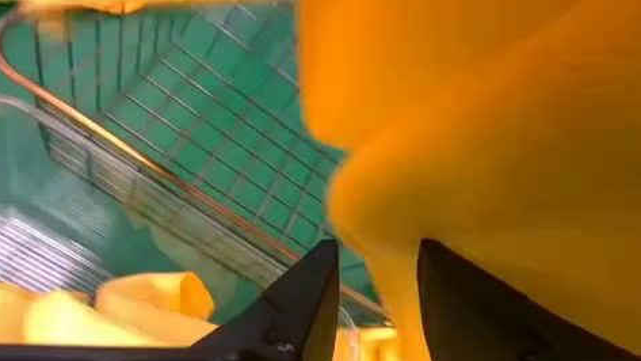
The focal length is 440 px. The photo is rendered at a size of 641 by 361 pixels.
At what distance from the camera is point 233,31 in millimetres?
440

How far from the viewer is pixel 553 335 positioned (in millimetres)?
60

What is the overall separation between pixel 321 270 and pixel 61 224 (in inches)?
10.39

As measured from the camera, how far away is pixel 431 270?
0.090 meters

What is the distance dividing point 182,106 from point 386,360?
268 millimetres

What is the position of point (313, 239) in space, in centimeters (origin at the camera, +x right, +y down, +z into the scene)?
(-0.6, 5.2, 38.8)

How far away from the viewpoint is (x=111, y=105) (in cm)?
34.0

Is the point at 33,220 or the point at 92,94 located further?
the point at 92,94

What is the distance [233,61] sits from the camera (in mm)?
424

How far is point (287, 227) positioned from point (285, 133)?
95 millimetres

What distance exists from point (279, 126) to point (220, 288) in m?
0.167

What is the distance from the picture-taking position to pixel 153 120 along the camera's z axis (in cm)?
35.4

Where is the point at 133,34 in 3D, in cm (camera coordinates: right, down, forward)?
(-16.1, -12.5, 37.7)

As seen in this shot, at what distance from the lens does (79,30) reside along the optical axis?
0.352 metres

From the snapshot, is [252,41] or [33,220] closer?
[33,220]

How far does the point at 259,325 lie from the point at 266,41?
1.415 ft

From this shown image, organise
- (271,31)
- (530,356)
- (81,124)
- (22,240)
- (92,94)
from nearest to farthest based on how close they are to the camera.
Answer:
(530,356) < (81,124) < (22,240) < (92,94) < (271,31)

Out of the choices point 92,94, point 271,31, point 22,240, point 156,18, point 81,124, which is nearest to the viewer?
point 81,124

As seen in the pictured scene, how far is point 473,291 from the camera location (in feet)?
0.246

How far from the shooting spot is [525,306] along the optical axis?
2.73 inches

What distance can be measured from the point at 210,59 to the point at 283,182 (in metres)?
0.136

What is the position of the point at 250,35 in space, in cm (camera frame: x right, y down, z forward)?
(-7.2, -14.8, 45.0)

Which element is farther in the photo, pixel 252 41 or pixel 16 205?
pixel 252 41
